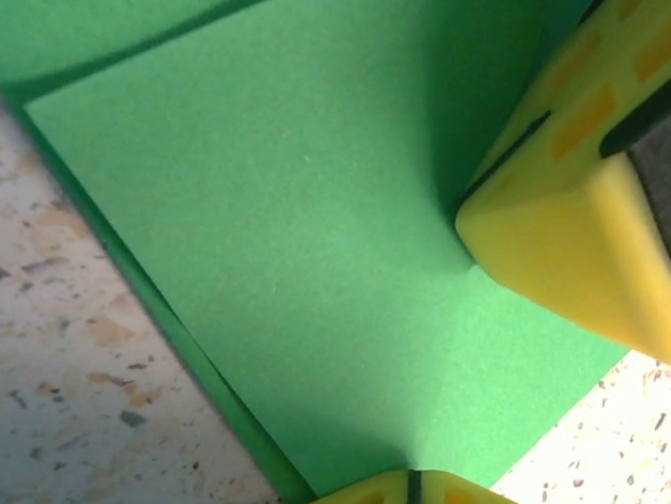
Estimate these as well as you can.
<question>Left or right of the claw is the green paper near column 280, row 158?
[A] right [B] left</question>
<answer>[B]</answer>
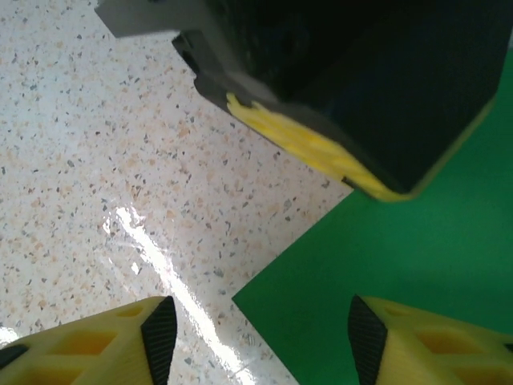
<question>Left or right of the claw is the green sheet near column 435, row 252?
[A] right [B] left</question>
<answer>[A]</answer>
